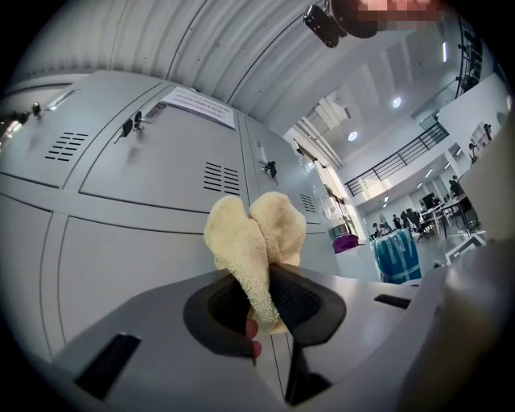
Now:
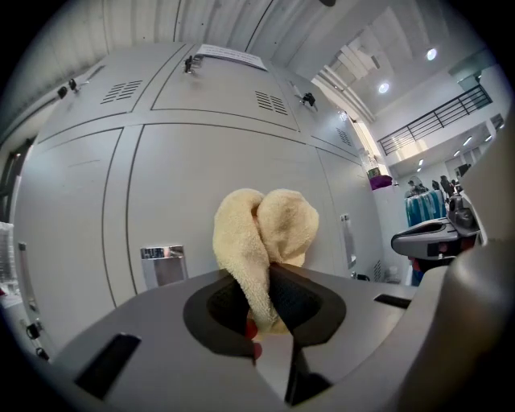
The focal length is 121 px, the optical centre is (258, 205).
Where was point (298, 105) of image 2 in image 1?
[258, 176]
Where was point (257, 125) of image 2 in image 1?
[192, 222]
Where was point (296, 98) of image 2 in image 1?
[258, 165]
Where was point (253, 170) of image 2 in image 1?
hidden
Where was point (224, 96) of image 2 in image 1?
[162, 175]
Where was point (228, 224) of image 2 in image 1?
moved
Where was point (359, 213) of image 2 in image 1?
hidden
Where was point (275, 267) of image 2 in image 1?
on the gripper
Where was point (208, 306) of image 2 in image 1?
on the gripper
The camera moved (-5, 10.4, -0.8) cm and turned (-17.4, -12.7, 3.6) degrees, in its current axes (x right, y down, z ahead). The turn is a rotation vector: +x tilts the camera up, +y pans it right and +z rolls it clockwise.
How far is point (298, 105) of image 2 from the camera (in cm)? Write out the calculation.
In image 1: (258, 176)
Lens distortion: too large to triangulate
Depth ≈ 25.2 cm
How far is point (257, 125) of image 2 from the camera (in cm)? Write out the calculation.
In image 1: (192, 222)
Lens distortion: too large to triangulate
Depth ≈ 17.0 cm
